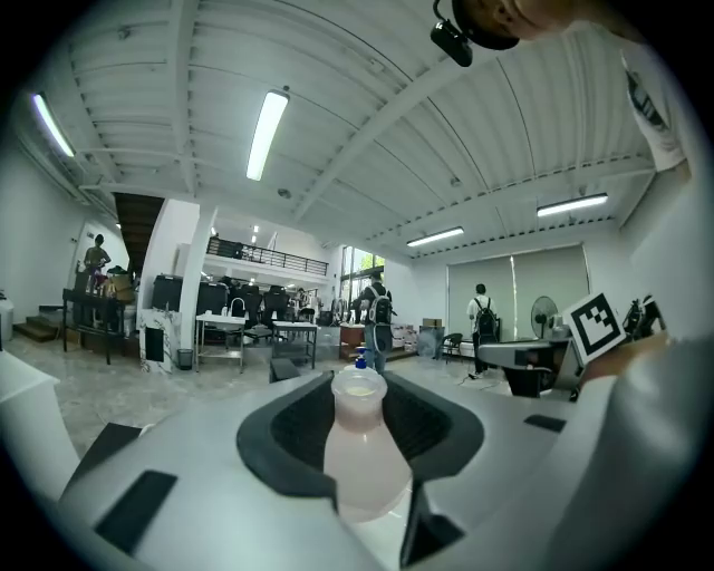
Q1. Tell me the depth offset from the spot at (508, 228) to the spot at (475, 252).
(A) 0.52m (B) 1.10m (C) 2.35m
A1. (B)

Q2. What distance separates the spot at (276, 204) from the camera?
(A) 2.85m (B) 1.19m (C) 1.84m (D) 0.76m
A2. (A)

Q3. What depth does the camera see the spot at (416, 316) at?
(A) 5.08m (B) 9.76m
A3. (A)

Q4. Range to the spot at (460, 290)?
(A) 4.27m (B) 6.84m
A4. (A)

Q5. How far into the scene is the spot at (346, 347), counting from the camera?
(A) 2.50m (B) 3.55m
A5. (B)

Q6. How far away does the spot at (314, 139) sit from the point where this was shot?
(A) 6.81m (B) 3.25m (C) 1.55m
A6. (C)

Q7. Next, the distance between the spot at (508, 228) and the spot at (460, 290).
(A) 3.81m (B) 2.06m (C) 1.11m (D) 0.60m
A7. (B)

